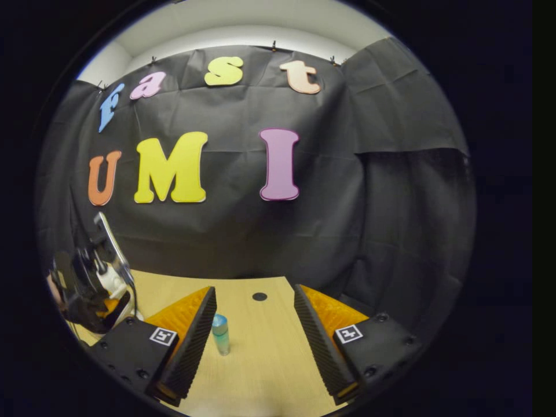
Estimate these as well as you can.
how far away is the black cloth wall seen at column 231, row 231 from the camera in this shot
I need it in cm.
70 centimeters
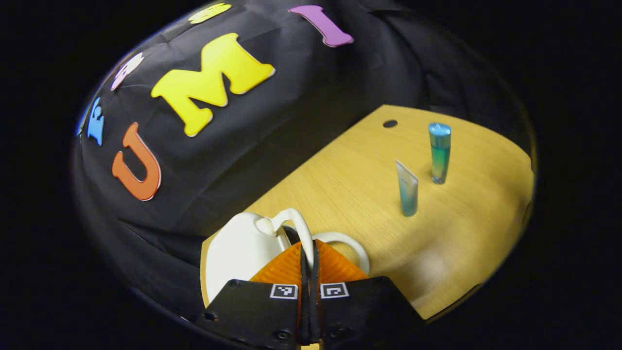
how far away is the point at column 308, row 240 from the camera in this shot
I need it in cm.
13 centimeters
